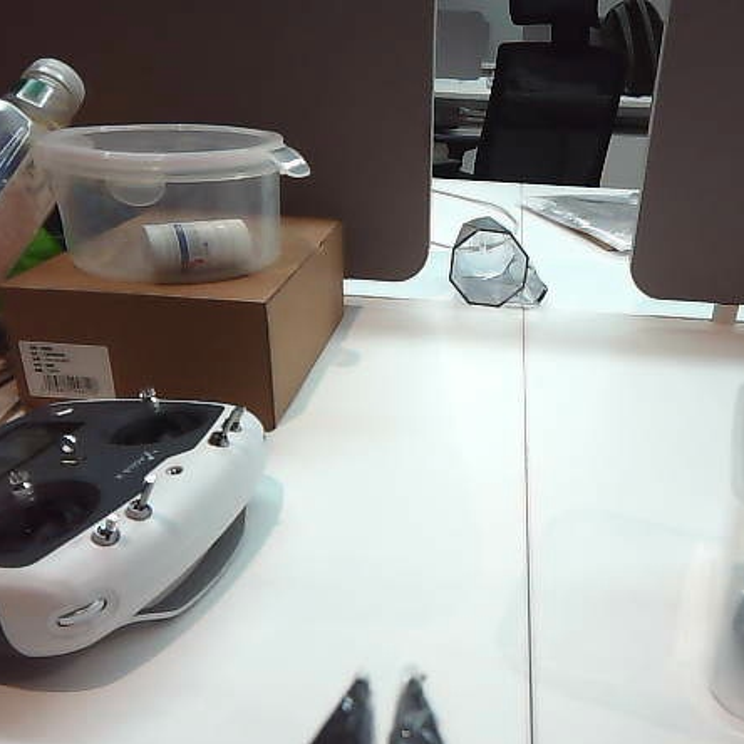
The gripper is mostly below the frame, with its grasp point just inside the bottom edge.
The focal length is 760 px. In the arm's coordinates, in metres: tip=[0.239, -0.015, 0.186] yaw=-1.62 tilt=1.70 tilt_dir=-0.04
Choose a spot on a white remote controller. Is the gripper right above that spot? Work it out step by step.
White remote controller: at (72, 528)
Where the gripper would land: below the picture
Error right in the picture ≈ -0.141 m
Error up in the picture ≈ 0.187 m
Picture right, in the arm's axes = (cos(yaw), sin(yaw)) = (cos(-1.62), sin(-1.62)) = (-0.049, -0.999)
Picture up, in the arm's axes = (-sin(yaw), cos(yaw)) = (0.999, -0.049)
Move = error right × picture right + error up × picture up = -0.141 × (-0.049, -0.999) + 0.187 × (0.999, -0.049) = (0.194, 0.132) m
Goal = tip + move = (0.239, -0.015) + (0.194, 0.132) = (0.433, 0.117) m
Length of the move = √(0.194² + 0.132²) = 0.235 m
Lined up (within 0.02 m)? 0.235 ≥ 0.02, so no
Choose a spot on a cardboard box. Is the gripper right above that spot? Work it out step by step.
Cardboard box: at (183, 320)
Where the gripper would land: below the picture
Error right in the picture ≈ -0.164 m
Error up in the picture ≈ 0.380 m
Picture right, in the arm's axes = (cos(yaw), sin(yaw)) = (cos(-1.62), sin(-1.62)) = (-0.049, -0.999)
Picture up, in the arm's axes = (-sin(yaw), cos(yaw)) = (0.999, -0.049)
Move = error right × picture right + error up × picture up = -0.164 × (-0.049, -0.999) + 0.380 × (0.999, -0.049) = (0.388, 0.145) m
Goal = tip + move = (0.239, -0.015) + (0.388, 0.145) = (0.627, 0.130) m
Length of the move = √(0.388² + 0.145²) = 0.414 m
Lined up (within 0.02 m)? 0.414 ≥ 0.02, so no
